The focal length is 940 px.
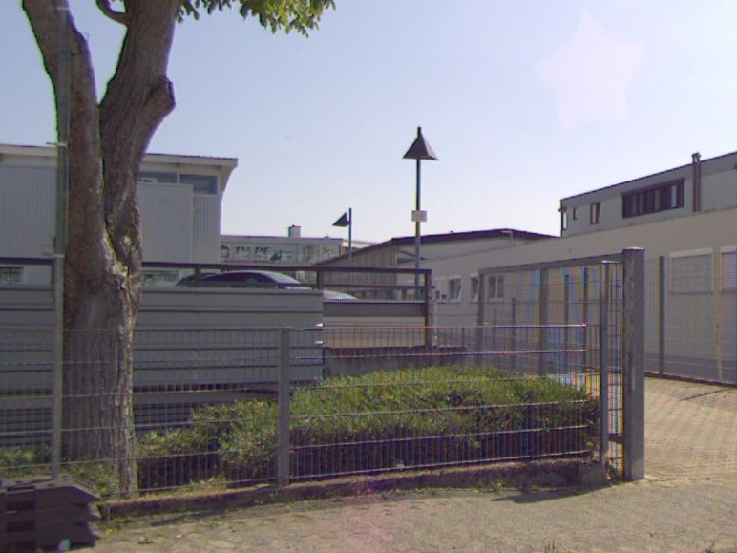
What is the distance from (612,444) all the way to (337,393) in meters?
2.77

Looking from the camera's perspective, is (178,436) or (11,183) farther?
(11,183)

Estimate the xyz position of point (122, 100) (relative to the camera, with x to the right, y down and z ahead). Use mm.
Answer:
(-2089, -1471, 8653)

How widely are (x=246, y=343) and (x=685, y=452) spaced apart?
534 centimetres

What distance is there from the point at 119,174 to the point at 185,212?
48908 millimetres

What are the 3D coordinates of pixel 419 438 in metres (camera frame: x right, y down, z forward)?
(0.44, 1.27, 7.69)

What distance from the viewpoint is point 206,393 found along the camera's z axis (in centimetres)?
1154

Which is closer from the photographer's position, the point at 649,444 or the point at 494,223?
the point at 649,444

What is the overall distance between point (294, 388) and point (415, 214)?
8.65 metres

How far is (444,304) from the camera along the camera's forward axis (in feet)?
137

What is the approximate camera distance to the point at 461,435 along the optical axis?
792 centimetres

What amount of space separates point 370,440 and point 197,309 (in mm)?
4382

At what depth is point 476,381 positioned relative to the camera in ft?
27.8

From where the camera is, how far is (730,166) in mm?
57348

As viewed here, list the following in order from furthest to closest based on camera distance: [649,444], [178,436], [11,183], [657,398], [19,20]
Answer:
[11,183] > [657,398] > [178,436] > [649,444] > [19,20]

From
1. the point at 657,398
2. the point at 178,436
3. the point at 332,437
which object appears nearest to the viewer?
the point at 332,437

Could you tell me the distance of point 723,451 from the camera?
863cm

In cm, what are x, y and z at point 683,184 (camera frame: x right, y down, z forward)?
(2198, -617, 6319)

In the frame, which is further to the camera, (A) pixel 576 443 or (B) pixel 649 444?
(B) pixel 649 444

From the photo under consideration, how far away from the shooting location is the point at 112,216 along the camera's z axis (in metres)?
8.76

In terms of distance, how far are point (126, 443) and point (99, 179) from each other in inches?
87.4

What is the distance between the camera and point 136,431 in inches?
414

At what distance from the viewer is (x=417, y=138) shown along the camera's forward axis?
58.9 feet
